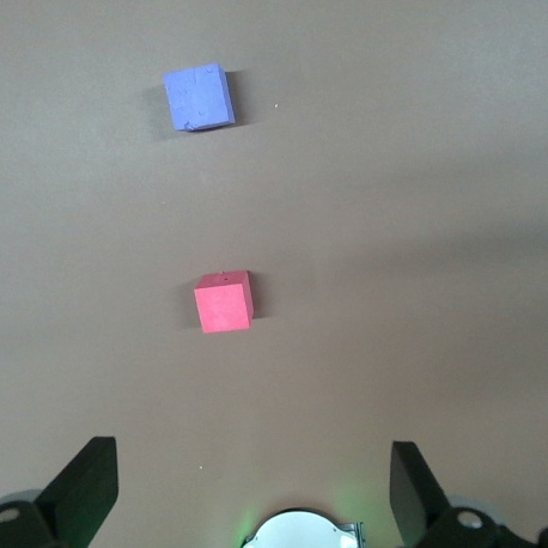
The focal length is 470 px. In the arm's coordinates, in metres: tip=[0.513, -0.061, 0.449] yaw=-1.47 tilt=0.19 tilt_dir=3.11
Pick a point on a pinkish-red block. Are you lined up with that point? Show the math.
Pinkish-red block: pixel (223, 293)
Where the gripper would land: (283, 245)
Gap right in the picture ≈ -0.073 m
Gap up in the picture ≈ -0.049 m
Picture right, in the arm's axes = (cos(yaw), sin(yaw)) = (cos(-1.47), sin(-1.47)) = (0.101, -0.995)
Picture up, in the arm's axes = (-sin(yaw), cos(yaw)) = (0.995, 0.101)
Move = gap right * picture right + gap up * picture up = -0.073 * (0.101, -0.995) + (-0.049) * (0.995, 0.101) = (-0.056, 0.068) m
Target = tip + move = (0.513, -0.061) + (-0.056, 0.068) = (0.457, 0.007) m
Distance to move = sqrt((-0.056)^2 + 0.068^2) = 0.088 m
Lined up (within 0.02 m)? 0.088 >= 0.02, so no
